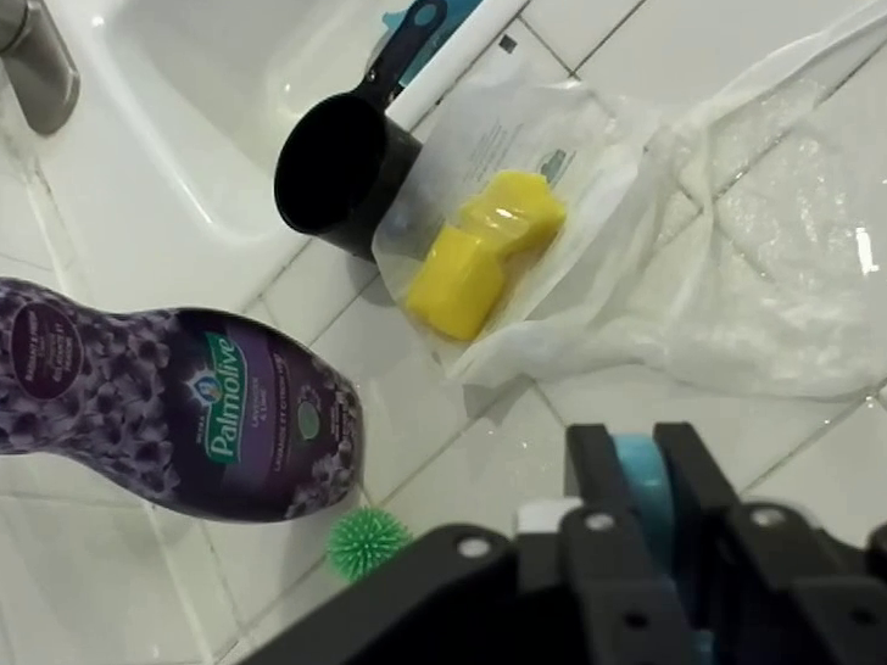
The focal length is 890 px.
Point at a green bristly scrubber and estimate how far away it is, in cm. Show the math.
Pixel: (366, 541)
Endpoints: (330, 561), (395, 518)
Size in the image = √((395 - 330)² + (561 - 518)²) = 78 px
Real size ≈ 3.8 cm
Depth = focal length · real size / size in the image = 890 · 3.8 / 78 = 43.4 cm
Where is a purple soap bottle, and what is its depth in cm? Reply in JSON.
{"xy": [171, 395], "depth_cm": 38.3}
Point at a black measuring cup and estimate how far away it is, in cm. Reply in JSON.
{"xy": [350, 154], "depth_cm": 47.8}
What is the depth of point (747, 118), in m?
0.403
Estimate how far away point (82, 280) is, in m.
0.664
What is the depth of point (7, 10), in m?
0.745
